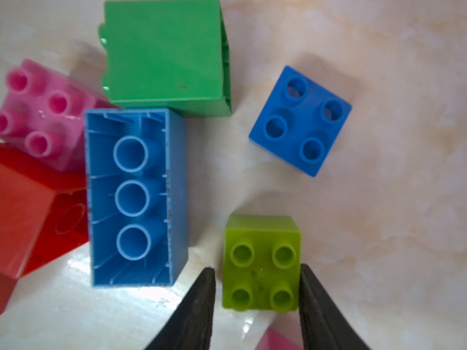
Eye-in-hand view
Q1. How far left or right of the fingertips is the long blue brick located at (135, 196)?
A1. 4.8 centimeters to the left

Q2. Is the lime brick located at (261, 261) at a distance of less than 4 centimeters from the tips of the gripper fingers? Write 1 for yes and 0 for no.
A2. 1

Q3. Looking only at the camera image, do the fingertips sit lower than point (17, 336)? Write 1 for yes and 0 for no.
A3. 0

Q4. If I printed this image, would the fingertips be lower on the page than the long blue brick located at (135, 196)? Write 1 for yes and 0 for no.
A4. 1

